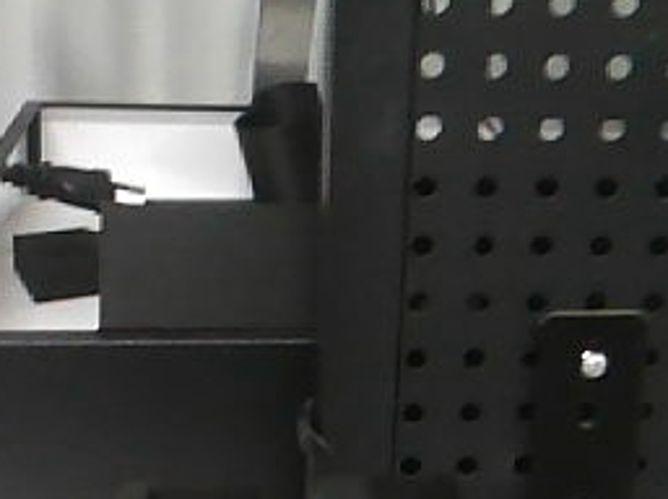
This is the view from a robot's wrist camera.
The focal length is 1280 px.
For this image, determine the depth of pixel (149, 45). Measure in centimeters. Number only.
104.5
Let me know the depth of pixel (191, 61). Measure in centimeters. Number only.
105.2
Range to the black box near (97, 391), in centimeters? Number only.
37.5
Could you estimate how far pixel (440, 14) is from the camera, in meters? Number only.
0.320
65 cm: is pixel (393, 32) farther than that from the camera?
no
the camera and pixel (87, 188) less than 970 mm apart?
yes
